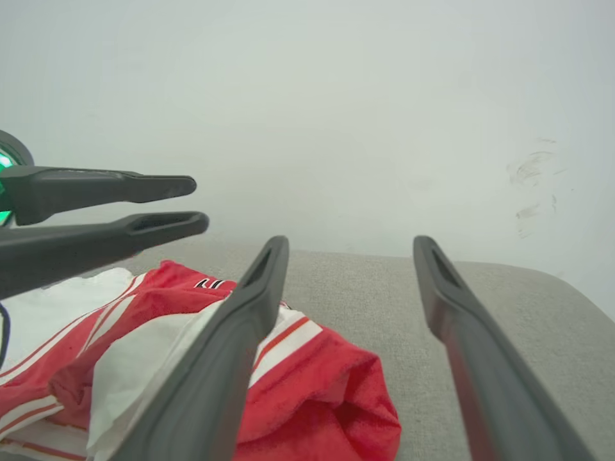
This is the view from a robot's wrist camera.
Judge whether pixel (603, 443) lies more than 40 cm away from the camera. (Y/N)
N.
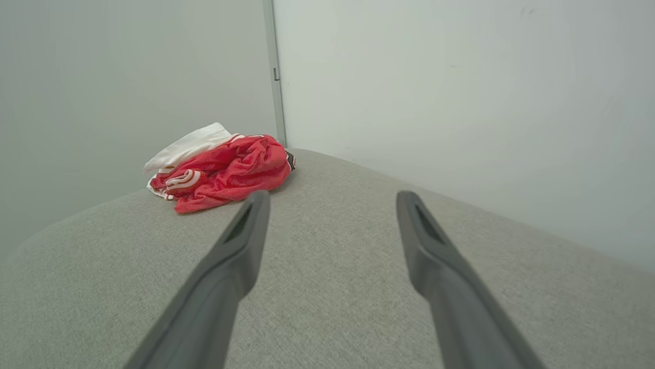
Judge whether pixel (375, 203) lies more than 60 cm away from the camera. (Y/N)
N.
